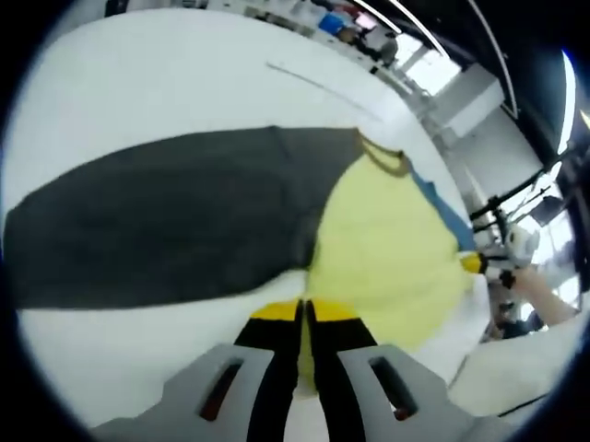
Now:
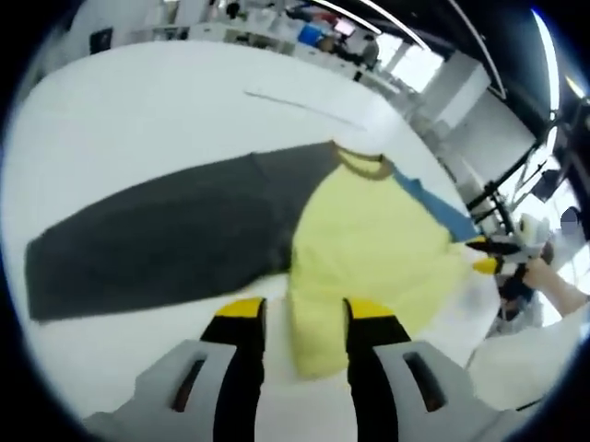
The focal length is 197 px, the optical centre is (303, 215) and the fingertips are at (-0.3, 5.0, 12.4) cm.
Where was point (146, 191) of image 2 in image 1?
[148, 155]
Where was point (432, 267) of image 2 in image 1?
[439, 274]
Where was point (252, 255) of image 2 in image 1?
[272, 248]
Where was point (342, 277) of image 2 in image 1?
[357, 279]
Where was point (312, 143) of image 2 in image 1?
[336, 127]
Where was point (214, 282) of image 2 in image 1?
[228, 277]
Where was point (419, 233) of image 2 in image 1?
[432, 238]
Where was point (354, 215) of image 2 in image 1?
[376, 212]
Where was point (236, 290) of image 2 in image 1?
[253, 289]
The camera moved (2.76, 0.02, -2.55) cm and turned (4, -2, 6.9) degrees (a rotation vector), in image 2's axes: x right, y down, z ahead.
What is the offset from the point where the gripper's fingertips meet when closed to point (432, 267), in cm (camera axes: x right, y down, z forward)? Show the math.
Match in image 1: (439, 274)
Lens distortion: too large to triangulate
Depth by eye ≈ 23.8 cm
Right of the camera ≈ 19.2 cm
Down from the camera ≈ 7.7 cm
From the fingertips = (right, down, depth) - fingertips = (19.2, 7.7, 23.8) - (-0.3, 5.0, 12.4) = (19.5, 2.7, 11.4) cm
Would closing now pinch that exact spot? no
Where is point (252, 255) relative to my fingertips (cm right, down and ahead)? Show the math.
Match in image 1: (272, 248)
Lens distortion: small
Without the rotation = (272, 248) rotated by (-4, 2, -6.9) degrees = (284, 265)
Parallax in x = 284 - 252 = 32 px
Pixels from centre = 284 - 303 = -19 px
Depth = (focal length · move right - pixels from centre · move ahead) / parallax = (197 · 2.76 - (-19) · (-2.55)) / 32 = (543.72 - 48.45) / 32 = 495.27 / 32 = 15.5 cm
Right of the camera ≈ -4.2 cm
Down from the camera ≈ 3.3 cm
From the fingertips = (right, down, depth) - fingertips = (-4.2, 3.3, 15.5) - (-0.3, 5.0, 12.4) = (-3.9, -1.7, 3.1) cm
Would closing now pinch that exact spot? no
